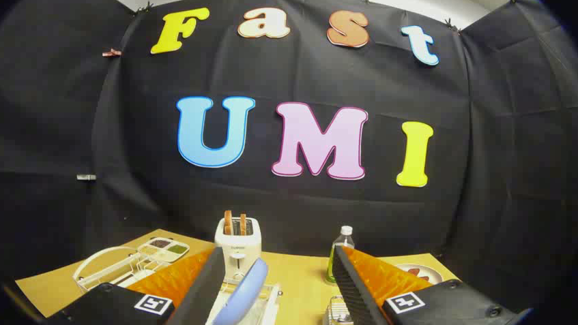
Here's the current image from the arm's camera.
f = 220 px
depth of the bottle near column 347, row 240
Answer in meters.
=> About 0.52 meters
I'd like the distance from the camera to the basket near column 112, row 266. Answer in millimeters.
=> About 343 millimeters
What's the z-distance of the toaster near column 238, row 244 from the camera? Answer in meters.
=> About 0.49 meters
